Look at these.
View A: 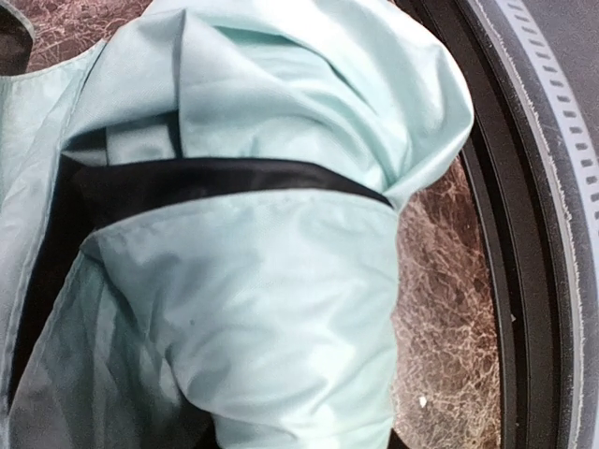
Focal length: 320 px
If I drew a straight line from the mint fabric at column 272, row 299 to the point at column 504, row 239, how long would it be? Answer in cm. 12.5 centimeters
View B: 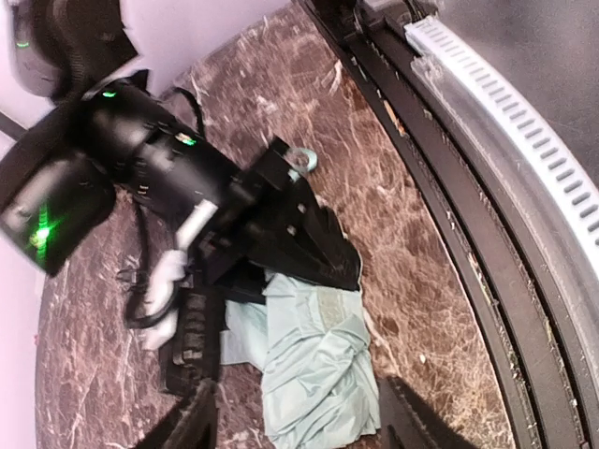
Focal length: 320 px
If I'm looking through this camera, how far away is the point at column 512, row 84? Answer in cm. 21.9 centimeters
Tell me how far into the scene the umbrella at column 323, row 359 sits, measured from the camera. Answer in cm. 16.3 centimeters
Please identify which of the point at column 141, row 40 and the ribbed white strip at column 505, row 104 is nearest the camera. the ribbed white strip at column 505, row 104
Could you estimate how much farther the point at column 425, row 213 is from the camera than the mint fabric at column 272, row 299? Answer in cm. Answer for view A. 7.3 centimeters
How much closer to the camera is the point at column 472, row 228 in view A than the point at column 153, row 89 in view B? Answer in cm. 51.2 centimeters
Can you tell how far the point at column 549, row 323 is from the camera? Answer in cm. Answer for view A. 12.0 centimeters
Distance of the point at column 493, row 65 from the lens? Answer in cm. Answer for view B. 23.5 centimeters
